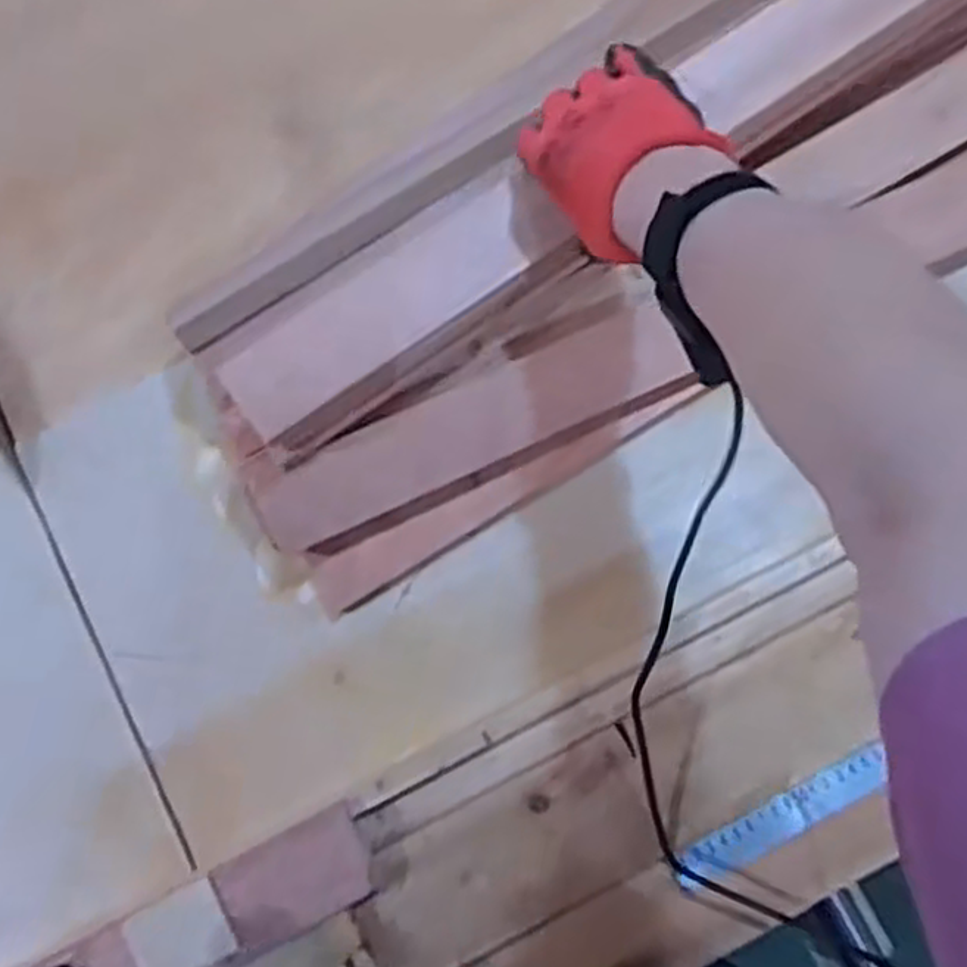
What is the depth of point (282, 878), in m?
0.597
